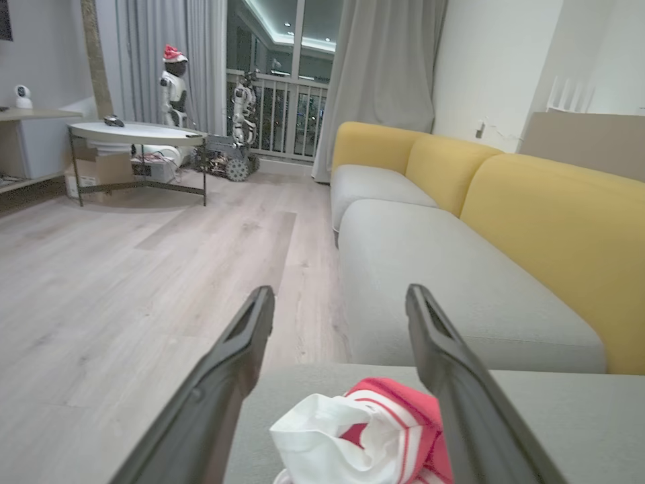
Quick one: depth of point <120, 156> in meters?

2.27 metres

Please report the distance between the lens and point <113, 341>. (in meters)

1.06 metres

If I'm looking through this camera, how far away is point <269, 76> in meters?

3.66 metres

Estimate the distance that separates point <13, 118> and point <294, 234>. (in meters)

1.57 metres

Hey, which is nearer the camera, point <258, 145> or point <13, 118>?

point <13, 118>

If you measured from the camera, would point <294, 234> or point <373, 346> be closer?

point <373, 346>

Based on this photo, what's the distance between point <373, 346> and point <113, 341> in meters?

0.81 metres

